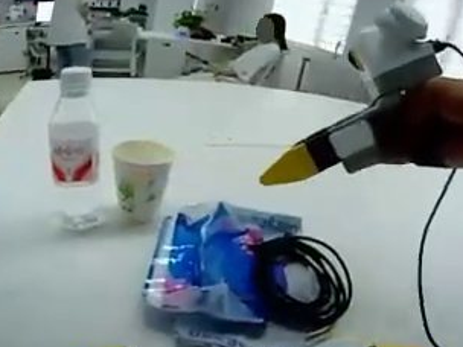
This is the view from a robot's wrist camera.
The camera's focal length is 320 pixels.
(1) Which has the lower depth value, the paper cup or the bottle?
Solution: bottle
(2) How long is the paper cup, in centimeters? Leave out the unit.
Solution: 9.7
